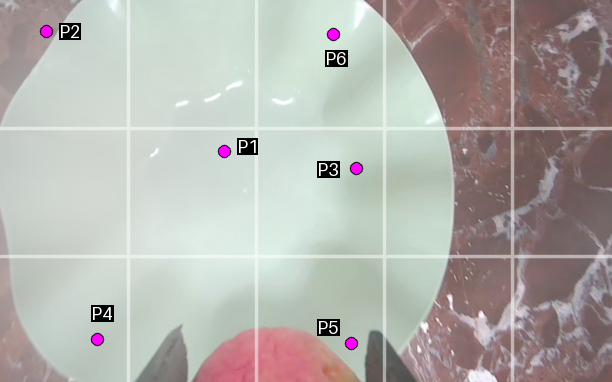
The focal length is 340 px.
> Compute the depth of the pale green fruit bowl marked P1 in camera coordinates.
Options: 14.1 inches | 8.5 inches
8.5 inches
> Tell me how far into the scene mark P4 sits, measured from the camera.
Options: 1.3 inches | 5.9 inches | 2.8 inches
5.9 inches
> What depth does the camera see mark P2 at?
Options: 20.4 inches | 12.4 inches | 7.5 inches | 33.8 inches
7.5 inches
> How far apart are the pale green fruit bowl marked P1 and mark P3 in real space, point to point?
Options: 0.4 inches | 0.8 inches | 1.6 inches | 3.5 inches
3.5 inches
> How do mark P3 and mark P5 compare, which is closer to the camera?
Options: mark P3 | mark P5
mark P5
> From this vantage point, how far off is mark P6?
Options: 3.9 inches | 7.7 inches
7.7 inches
